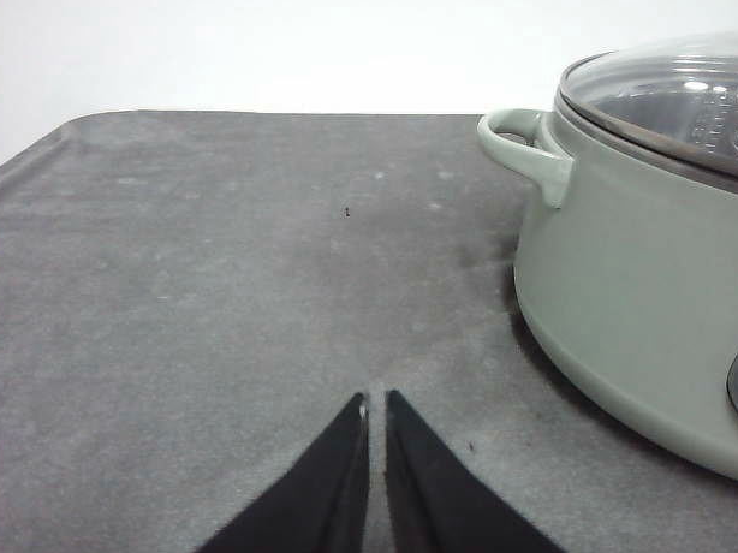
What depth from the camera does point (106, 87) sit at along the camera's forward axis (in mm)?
696

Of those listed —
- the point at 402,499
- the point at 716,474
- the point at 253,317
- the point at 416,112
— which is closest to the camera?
the point at 402,499

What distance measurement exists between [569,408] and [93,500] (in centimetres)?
22.7

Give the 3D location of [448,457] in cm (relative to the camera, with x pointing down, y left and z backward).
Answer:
(3.2, -1.4, -9.6)

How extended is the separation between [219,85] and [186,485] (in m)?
0.57

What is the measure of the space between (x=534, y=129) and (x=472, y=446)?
0.559ft

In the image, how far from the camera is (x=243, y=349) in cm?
32.2

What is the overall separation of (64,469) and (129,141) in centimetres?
46.8

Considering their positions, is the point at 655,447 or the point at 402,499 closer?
the point at 402,499

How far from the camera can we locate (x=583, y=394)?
28.8 cm

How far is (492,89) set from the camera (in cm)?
70.9

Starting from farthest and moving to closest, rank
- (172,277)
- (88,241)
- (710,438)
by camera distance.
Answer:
(88,241) → (172,277) → (710,438)

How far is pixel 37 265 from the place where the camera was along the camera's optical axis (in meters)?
0.40

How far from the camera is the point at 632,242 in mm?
214

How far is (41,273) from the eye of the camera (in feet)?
1.28

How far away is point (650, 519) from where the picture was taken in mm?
227

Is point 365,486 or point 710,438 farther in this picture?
point 710,438

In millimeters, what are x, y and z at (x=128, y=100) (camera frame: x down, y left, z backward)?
(-224, 305, -705)

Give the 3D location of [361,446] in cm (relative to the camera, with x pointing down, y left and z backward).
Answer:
(3.1, 0.1, -10.0)

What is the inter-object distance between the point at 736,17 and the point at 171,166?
696 mm

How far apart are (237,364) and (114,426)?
67 millimetres

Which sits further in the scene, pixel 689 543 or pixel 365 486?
pixel 689 543

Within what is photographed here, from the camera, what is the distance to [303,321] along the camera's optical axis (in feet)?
1.13
